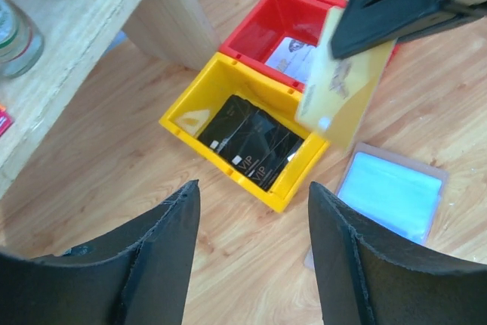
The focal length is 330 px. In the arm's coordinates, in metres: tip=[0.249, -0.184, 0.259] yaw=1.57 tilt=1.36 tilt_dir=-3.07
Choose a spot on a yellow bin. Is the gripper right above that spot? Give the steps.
Yellow bin: pixel (227, 78)
Where the gripper would land: (319, 259)
Error right in the image ≈ -0.102 m
Error up in the image ≈ 0.235 m
Image right, in the arm's axes = (cos(yaw), sin(yaw)) = (cos(1.57), sin(1.57)) = (0.001, 1.000)
Image up, in the arm's axes = (-sin(yaw), cos(yaw)) = (-1.000, 0.001)
Move = error right × image right + error up × image up = -0.102 × (0.001, 1.000) + 0.235 × (-1.000, 0.001) = (-0.235, -0.102) m
Goal = tip + move = (0.249, -0.184) + (-0.235, -0.102) = (0.014, -0.286) m
Distance to move = √((-0.235)² + (-0.102)²) = 0.256 m
Lined up (within 0.02 m)? 0.256 ≥ 0.02, so no
